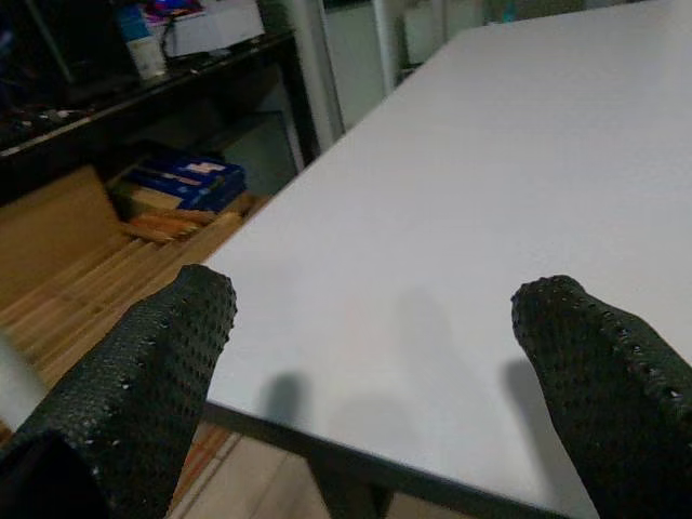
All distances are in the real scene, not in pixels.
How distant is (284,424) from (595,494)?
108mm

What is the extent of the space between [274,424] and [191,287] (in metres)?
0.094

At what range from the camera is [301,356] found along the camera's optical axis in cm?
18.4

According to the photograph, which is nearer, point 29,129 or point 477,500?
point 477,500

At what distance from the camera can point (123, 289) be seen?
2.531 ft

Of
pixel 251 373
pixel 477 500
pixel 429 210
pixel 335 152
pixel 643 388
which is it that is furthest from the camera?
pixel 335 152

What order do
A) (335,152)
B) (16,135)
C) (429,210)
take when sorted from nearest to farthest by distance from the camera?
(429,210), (335,152), (16,135)

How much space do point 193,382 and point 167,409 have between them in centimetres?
1.0

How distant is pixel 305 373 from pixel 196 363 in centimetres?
10.0

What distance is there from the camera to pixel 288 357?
0.605 ft

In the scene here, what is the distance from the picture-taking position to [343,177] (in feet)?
1.071

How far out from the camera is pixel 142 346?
0.217 ft

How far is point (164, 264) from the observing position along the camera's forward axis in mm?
794

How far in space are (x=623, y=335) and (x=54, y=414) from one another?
0.084 metres

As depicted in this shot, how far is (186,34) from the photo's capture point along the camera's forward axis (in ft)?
3.942

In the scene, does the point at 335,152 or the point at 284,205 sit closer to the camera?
the point at 284,205

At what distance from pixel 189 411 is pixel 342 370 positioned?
0.334 ft

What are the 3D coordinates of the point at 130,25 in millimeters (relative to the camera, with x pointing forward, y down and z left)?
(1066, -554, 526)

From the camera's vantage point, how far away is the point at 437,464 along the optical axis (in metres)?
0.137

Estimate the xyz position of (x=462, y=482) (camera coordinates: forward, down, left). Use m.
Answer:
(0.131, 0.070, -0.035)

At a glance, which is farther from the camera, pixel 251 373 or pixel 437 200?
pixel 437 200

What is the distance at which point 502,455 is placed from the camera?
0.444 feet

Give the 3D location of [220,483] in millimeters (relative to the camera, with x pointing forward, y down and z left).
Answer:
(910, 486, 263)
